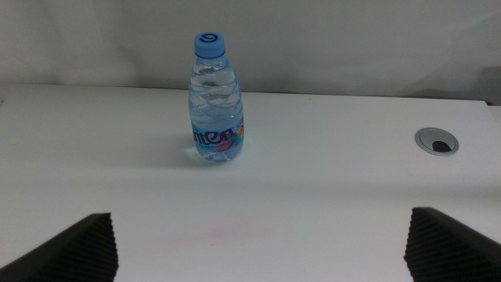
**The bottle — how wide is it in reality in millimetres? No need to be exact. Don't use digits.**
sixty millimetres

**Tell me if the blue cap is wider than 57 millimetres. Return a boolean.**
false

**Which one is less deep in the scene, the bottle or the small round grey grommet?**
the bottle

**Please tell me the depth of the blue cap as seen from the camera. Use millimetres. No need to be exact. Don't use digits.**
three hundred sixty-three millimetres

